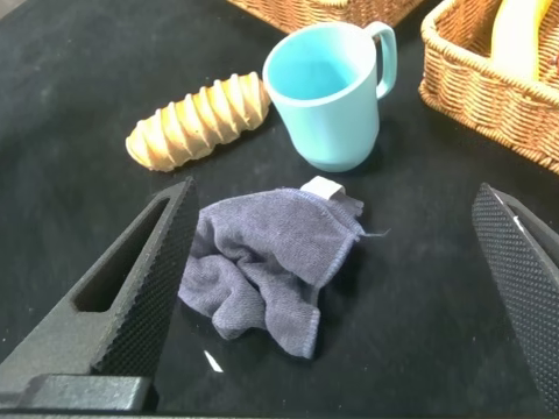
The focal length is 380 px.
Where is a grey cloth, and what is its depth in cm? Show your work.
Position in the image: (275, 238)
Edges: (254, 326), (291, 188)
Size in the image = √((291 − 254)² + (326 − 188)²) = 143 px
Real size ≈ 9.8 cm
Depth = focal length × real size ÷ size in the image = 380 × 9.8 ÷ 143 = 26.0 cm
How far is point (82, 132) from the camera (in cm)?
43.4
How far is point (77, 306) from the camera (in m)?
0.08
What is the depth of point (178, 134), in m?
0.35
